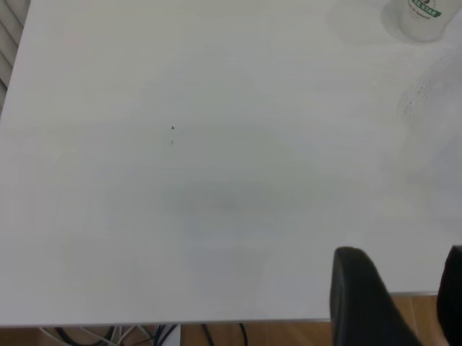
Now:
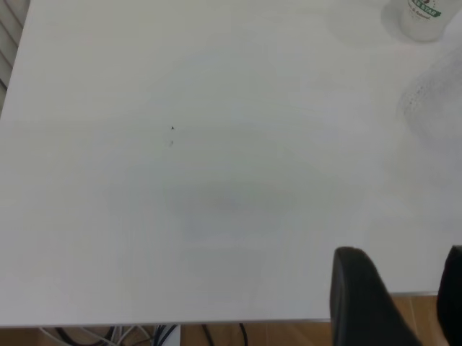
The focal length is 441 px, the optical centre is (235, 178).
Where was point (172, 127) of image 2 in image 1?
[172, 127]
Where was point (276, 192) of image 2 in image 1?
[276, 192]
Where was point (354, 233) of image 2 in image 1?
[354, 233]
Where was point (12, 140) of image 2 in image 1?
[12, 140]
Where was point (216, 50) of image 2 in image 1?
[216, 50]
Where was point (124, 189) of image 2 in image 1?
[124, 189]
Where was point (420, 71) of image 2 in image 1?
[420, 71]
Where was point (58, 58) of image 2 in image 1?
[58, 57]
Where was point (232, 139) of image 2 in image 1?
[233, 139]
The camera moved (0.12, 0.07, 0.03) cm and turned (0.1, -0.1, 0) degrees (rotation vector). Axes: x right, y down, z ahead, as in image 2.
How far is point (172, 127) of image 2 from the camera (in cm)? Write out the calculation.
Match in image 1: (172, 127)
Lens distortion: small
Corrected for the turn = (172, 127) rotated by (-0.1, 0.1, 0) degrees = (173, 128)
Parallax in x = 173 − 172 = 1 px, too small to triangulate
Depth by eye ≈ 55.8 cm
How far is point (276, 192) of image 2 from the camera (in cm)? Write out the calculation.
Match in image 1: (276, 192)
Lens distortion: small
Corrected for the turn = (276, 192) rotated by (-0.1, 0.1, 0) degrees = (277, 193)
Parallax in x = 277 − 276 = 1 px, too small to triangulate
Depth by eye ≈ 51.9 cm
